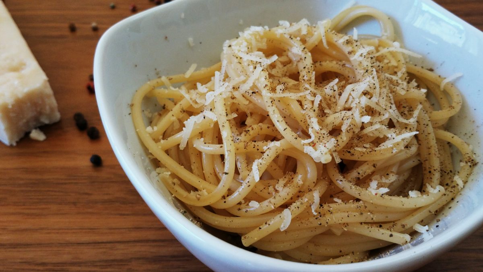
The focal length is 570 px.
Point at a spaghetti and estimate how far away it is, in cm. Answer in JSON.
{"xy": [307, 139], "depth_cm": 18.1}
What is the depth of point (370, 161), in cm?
19.2
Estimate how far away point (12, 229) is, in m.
0.22
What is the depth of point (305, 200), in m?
0.18
